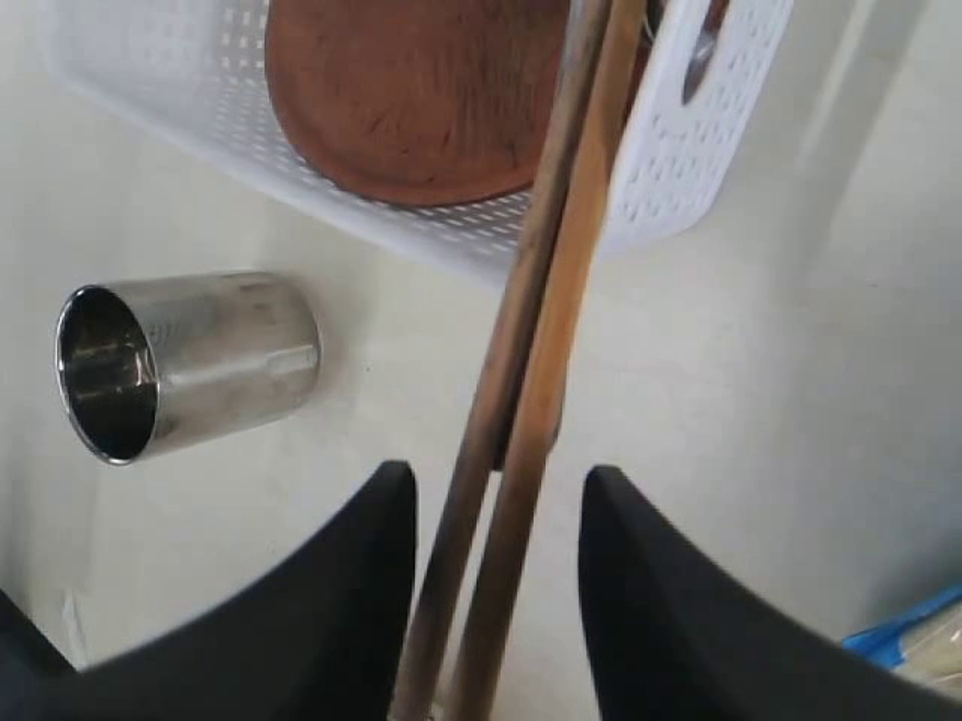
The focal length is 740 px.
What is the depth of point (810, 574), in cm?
21.7
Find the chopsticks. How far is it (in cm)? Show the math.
Location: (549, 301)
Edges: (487, 353), (566, 372)
Apparent size = √((566 - 487)² + (372 - 353)²) = 81 px
Real size ≈ 1.5 cm
Depth = focal length · real size / apparent size = 740 · 1.5 / 81 = 13.7 cm
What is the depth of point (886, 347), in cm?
19.8
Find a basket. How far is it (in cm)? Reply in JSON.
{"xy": [692, 135], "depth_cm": 17.2}
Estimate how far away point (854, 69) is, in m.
0.194
